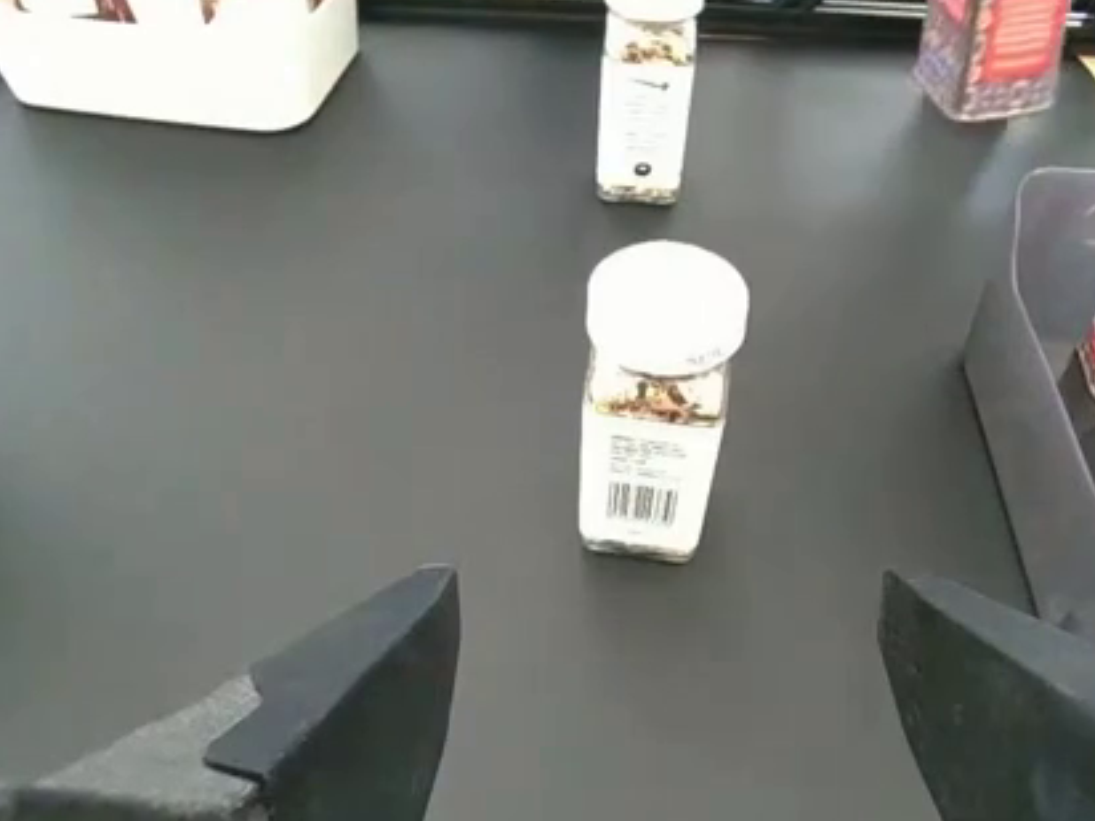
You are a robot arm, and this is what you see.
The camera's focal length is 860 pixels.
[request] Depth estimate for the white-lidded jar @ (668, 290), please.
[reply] 24.3 cm
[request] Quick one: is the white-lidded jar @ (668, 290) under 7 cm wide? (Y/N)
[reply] Y
